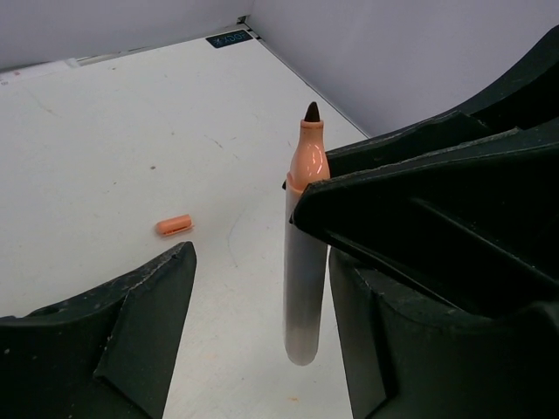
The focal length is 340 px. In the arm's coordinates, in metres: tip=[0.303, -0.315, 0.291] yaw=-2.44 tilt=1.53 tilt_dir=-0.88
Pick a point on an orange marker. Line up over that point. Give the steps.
Orange marker: at (306, 288)
Going straight down, the gripper lands at: (260, 251)
Offset right in the image ≈ 0.012 m
Offset up in the image ≈ -0.023 m
Image right, in the arm's axes = (cos(yaw), sin(yaw)) = (cos(-2.44), sin(-2.44)) = (-0.764, -0.645)
Image up, in the arm's axes = (-sin(yaw), cos(yaw)) = (0.645, -0.764)
Move = offset right · image right + offset up · image up = 0.012 · (-0.764, -0.645) + (-0.023) · (0.645, -0.764) = (-0.024, 0.010) m
New position = tip + move = (0.303, -0.315) + (-0.024, 0.010) = (0.279, -0.305) m
Distance to move = √((-0.024)² + 0.010²) = 0.026 m
Lined up before the move (within 0.02 m)? 0.026 ≥ 0.02, so no
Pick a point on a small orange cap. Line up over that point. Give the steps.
Small orange cap: at (173, 225)
Going straight down, the gripper lands at: (260, 251)
Offset right in the image ≈ -0.038 m
Offset up in the image ≈ 0.163 m
Image right, in the arm's axes = (cos(yaw), sin(yaw)) = (cos(-2.44), sin(-2.44)) = (-0.764, -0.645)
Image up, in the arm's axes = (-sin(yaw), cos(yaw)) = (0.645, -0.764)
Move = offset right · image right + offset up · image up = -0.038 · (-0.764, -0.645) + 0.163 · (0.645, -0.764) = (0.134, -0.100) m
New position = tip + move = (0.303, -0.315) + (0.134, -0.100) = (0.437, -0.415) m
Distance to move = √(0.134² + (-0.100)²) = 0.167 m
Lined up before the move (within 0.02 m)? 0.167 ≥ 0.02, so no
